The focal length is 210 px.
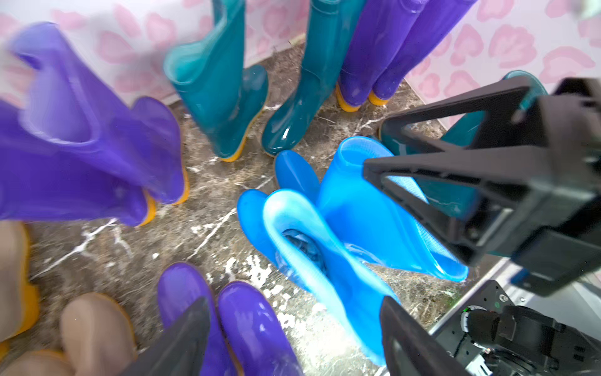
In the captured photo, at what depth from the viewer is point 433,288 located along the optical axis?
452 mm

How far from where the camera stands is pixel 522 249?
9.9 centimetres

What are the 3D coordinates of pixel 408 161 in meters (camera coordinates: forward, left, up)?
(0.118, -0.064, 0.014)

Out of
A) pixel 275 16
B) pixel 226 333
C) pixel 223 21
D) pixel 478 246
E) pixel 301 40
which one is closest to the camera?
pixel 478 246

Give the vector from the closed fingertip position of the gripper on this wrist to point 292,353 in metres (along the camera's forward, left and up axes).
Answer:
(0.255, 0.002, -0.208)

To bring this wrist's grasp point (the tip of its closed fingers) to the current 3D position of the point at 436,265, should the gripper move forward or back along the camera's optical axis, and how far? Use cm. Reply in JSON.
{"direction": "forward", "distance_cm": 7.2}

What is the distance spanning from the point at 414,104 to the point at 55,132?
688 millimetres

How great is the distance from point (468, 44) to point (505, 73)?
0.102m

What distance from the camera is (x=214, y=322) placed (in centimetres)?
35.8

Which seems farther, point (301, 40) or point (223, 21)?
point (301, 40)

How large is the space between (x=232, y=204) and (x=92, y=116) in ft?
0.925

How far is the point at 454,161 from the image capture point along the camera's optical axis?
0.103 m

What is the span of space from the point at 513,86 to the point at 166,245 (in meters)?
0.519

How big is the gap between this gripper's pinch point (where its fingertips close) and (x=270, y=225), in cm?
9.8

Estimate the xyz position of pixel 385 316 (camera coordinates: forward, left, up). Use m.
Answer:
(0.089, -0.039, -0.051)

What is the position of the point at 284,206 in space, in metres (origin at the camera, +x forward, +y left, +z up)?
(0.200, 0.009, -0.017)

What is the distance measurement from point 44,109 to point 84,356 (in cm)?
33.3

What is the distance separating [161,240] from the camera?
1.405 ft

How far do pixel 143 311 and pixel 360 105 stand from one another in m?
0.616

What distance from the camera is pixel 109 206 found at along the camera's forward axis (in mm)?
314

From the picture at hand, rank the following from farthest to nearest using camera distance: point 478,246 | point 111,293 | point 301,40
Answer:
point 301,40
point 111,293
point 478,246

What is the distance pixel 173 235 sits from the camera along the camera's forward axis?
0.433 meters

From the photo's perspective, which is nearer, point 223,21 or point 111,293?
point 223,21

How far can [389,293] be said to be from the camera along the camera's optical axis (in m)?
0.182

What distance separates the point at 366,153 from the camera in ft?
0.682

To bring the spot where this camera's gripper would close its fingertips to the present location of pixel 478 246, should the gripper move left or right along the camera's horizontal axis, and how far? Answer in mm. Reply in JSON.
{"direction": "right", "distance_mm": 95}

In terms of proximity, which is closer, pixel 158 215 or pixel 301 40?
pixel 158 215
